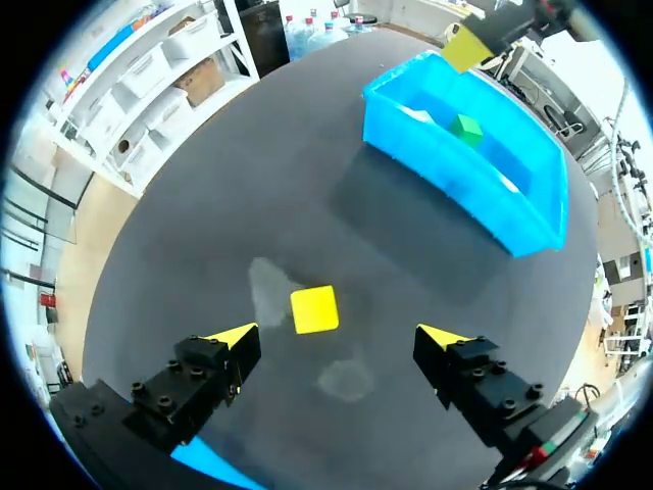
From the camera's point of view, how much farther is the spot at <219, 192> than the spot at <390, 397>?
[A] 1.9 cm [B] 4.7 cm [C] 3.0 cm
B
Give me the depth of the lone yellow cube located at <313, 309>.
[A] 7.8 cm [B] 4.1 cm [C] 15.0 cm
C
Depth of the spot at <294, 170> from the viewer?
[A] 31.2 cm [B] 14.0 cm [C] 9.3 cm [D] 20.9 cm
D
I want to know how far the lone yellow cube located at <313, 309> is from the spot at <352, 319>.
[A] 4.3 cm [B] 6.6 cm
A
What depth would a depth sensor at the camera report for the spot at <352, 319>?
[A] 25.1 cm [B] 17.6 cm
B
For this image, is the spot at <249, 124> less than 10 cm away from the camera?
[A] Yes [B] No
B
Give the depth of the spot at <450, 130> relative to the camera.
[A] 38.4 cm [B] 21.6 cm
B
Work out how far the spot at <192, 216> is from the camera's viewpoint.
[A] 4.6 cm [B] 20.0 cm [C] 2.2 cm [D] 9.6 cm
B
